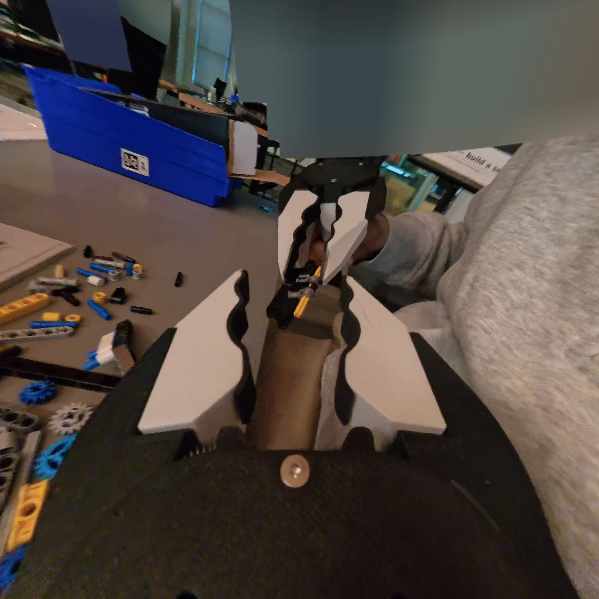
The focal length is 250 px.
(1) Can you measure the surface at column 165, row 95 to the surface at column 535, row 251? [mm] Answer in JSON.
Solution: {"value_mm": 5164}
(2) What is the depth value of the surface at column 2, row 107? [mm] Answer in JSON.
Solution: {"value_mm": 476}
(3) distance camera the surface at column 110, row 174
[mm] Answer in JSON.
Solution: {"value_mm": 414}
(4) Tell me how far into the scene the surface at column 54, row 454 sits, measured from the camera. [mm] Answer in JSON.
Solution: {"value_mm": 121}
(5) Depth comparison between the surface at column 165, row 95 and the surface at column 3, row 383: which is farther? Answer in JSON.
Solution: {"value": "surface at column 165, row 95"}
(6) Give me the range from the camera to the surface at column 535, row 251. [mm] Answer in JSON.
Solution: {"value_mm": 149}
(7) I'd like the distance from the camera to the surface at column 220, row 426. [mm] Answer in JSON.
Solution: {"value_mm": 66}
